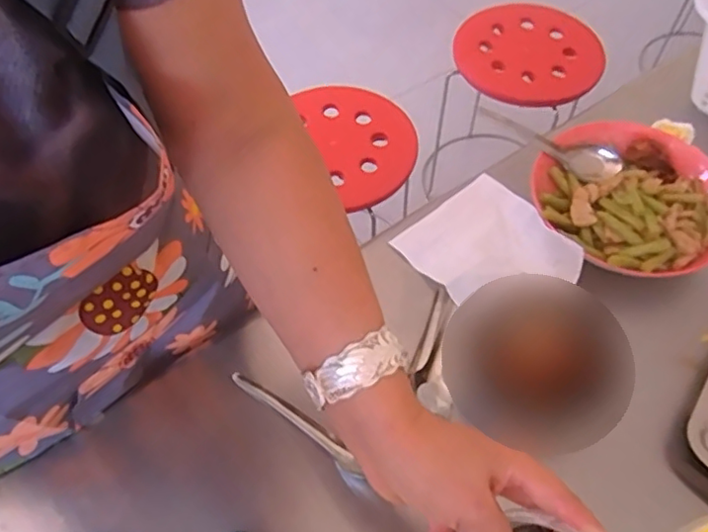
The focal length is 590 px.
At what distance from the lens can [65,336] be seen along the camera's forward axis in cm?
38.8

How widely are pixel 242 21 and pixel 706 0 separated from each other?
0.541 meters

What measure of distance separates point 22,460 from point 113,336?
0.554ft

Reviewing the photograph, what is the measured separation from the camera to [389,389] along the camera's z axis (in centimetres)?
33.2

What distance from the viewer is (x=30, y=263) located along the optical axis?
228 millimetres

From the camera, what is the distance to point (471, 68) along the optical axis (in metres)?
1.209

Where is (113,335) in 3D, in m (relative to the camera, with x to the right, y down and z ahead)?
(-0.171, 0.049, 0.418)

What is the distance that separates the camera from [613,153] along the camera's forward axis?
62.3 cm

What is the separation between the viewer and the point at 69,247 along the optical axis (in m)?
0.237

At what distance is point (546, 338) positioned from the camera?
48.8cm

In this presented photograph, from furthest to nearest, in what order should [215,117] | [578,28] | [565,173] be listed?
[578,28]
[565,173]
[215,117]

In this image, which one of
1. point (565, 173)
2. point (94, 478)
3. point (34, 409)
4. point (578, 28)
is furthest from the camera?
point (578, 28)

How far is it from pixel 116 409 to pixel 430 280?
321 millimetres

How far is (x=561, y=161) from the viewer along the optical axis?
2.071 ft

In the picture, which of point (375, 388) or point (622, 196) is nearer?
point (375, 388)

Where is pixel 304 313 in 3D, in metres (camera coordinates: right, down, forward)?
(-0.028, 0.027, 0.335)

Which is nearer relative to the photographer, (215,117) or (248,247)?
(215,117)

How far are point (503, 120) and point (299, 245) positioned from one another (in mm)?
1400

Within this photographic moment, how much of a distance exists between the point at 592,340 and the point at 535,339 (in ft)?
0.148

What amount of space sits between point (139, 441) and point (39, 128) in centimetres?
43.0

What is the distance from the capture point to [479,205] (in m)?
0.632

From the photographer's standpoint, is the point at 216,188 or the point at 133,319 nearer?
the point at 216,188

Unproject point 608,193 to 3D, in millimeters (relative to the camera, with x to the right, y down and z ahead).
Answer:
(256, -73, 592)
